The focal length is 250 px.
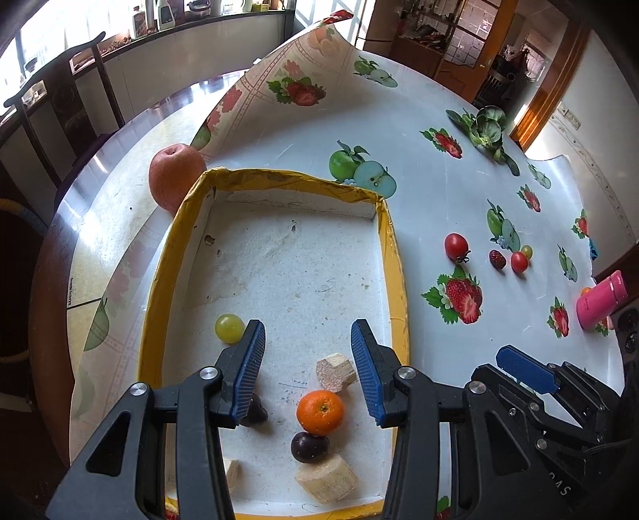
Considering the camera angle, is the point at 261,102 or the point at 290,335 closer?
the point at 290,335

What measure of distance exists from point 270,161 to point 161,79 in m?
1.082

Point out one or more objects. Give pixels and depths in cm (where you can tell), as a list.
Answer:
- yellow-rimmed tray (154, 288): 15.2 cm
- green grape (230, 328): 17.4 cm
- pink bottle (601, 306)
- large apple (176, 182): 21.0 cm
- dark plum (310, 447): 13.7 cm

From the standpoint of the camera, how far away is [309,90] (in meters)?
0.321

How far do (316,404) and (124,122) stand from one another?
1.175m

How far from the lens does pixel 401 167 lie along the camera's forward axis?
30.0 centimetres

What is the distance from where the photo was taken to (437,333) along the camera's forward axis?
0.216 meters

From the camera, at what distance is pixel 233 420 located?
6.4 cm

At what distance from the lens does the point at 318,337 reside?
0.655 feet

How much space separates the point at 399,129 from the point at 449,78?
7.128ft

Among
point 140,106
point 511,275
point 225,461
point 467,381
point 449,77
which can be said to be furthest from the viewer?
point 449,77

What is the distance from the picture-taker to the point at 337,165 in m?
0.292

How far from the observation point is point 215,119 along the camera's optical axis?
0.268 meters

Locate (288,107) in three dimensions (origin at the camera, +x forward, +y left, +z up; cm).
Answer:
(31.0, 2.7, 22.8)

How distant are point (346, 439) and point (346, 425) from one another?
0.013 metres

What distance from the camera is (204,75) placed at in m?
0.943

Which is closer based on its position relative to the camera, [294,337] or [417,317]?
[294,337]

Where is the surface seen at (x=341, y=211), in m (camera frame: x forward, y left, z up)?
(0.258, -0.037, 0.055)
